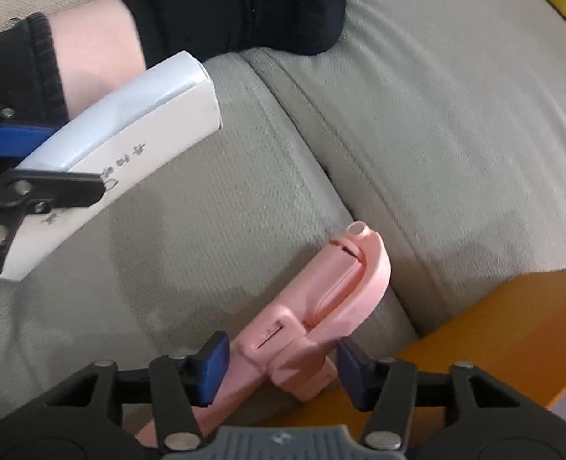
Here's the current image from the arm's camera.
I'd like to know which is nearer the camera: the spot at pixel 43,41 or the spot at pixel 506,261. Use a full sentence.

Between the spot at pixel 43,41 and the spot at pixel 506,261, the one closer to the camera is the spot at pixel 43,41.

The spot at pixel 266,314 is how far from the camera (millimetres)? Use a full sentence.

In this image, the depth of the spot at pixel 266,314 is roughly 145 mm.

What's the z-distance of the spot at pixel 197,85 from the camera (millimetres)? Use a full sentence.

Seen from the camera, the spot at pixel 197,85 lies at a depth of 152 mm.

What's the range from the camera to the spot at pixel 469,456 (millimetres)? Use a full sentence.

The spot at pixel 469,456 appears at a camera distance of 45 mm.

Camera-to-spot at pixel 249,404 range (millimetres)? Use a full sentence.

The camera is separated from the spot at pixel 249,404 by 172 mm.

